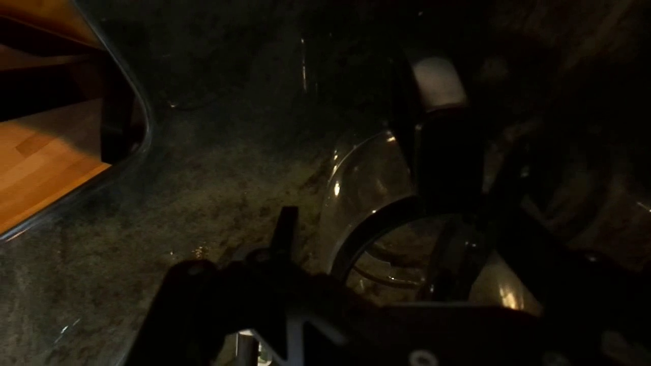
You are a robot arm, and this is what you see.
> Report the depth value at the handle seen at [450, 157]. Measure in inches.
Approximately 6.8 in.
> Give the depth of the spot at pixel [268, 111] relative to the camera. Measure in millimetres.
The camera is 328 mm from the spot at pixel [268, 111].
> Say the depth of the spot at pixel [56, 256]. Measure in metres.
Around 0.399 m.
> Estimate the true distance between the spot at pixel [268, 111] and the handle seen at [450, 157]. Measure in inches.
It comes to 7.7 in.
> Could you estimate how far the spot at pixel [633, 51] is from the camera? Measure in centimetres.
I'd say 29.4 cm.
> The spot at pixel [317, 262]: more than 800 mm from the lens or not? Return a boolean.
False
